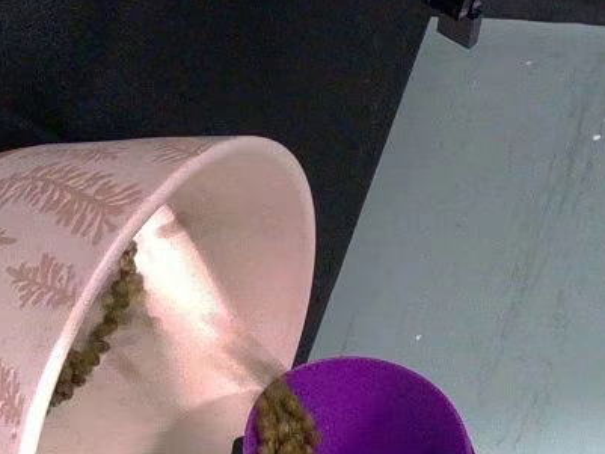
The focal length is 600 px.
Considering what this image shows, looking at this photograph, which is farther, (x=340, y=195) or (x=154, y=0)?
(x=340, y=195)

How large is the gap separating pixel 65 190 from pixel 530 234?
2.333 ft

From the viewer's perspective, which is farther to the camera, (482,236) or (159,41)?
(482,236)

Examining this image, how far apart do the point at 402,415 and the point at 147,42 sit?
0.157 m

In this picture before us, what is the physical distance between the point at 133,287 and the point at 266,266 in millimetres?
51

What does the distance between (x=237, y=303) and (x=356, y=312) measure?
0.582m

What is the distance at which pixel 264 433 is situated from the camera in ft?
0.500

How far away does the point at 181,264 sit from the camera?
229mm

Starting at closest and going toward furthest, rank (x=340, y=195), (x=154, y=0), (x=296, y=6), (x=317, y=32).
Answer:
(x=154, y=0) → (x=296, y=6) → (x=317, y=32) → (x=340, y=195)

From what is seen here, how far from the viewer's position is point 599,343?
70.1 centimetres

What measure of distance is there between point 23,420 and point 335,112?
12.92 inches

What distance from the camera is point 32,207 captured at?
0.133 m

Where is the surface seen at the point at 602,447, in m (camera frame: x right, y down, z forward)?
(0.347, 0.255, 0.672)

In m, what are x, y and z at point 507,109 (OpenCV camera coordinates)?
(0.279, -0.160, 0.806)

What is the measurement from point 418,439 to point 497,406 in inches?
24.24

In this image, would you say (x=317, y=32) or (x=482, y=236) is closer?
(x=317, y=32)

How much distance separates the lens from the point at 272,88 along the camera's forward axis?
318 millimetres

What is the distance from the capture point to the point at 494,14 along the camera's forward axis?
74.8 cm

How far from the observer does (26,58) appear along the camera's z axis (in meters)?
0.175

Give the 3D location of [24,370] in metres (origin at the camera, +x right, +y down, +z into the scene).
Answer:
(-0.051, 0.027, 0.109)

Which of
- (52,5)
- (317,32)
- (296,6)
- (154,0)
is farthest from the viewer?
(317,32)

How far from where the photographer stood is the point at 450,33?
0.268 m

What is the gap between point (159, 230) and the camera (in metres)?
0.221
